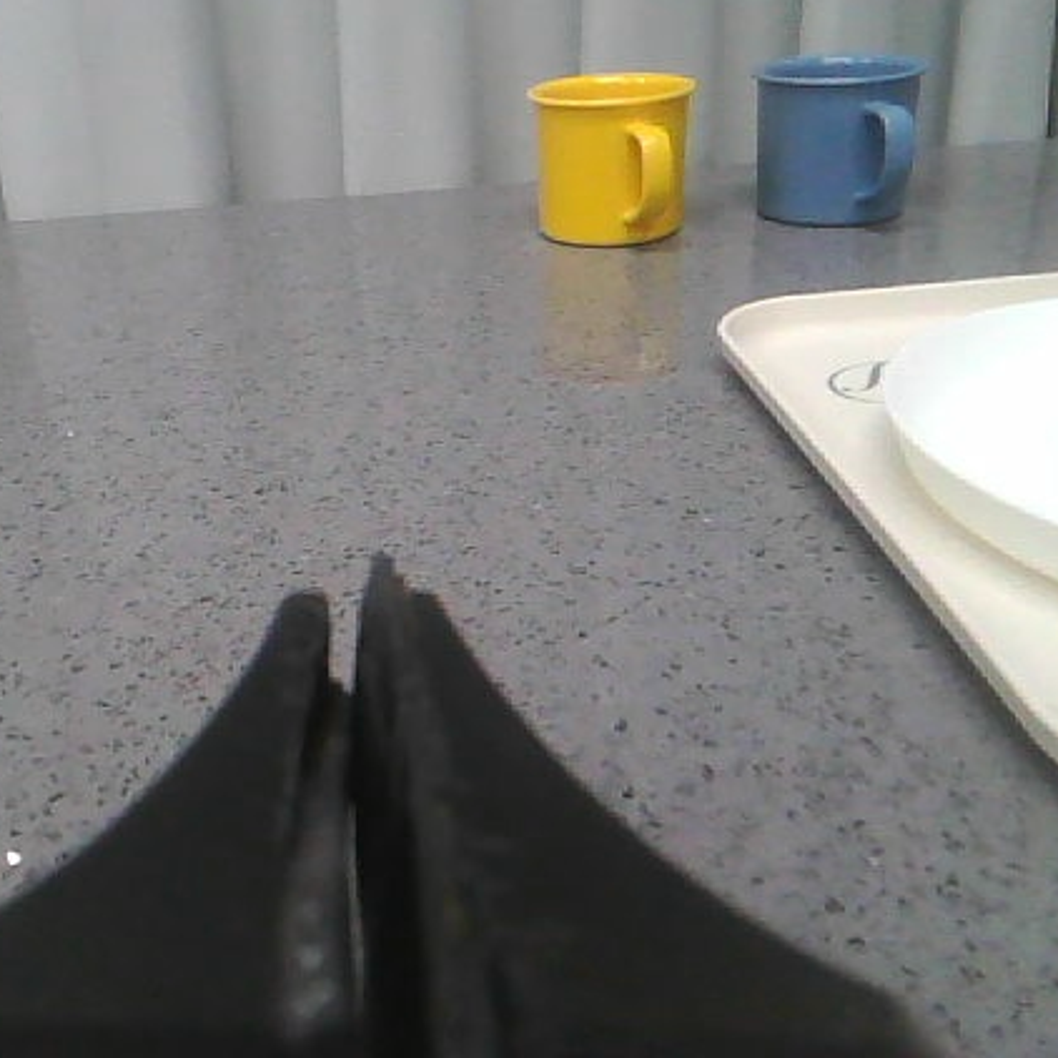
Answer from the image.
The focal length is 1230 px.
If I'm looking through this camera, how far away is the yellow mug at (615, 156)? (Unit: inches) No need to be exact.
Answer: 21 in
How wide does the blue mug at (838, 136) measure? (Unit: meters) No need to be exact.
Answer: 0.07 m
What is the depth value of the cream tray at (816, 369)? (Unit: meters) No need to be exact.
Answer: 0.41 m
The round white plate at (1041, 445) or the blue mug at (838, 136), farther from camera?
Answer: The blue mug
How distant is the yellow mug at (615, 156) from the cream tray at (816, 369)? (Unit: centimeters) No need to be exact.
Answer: 17 cm
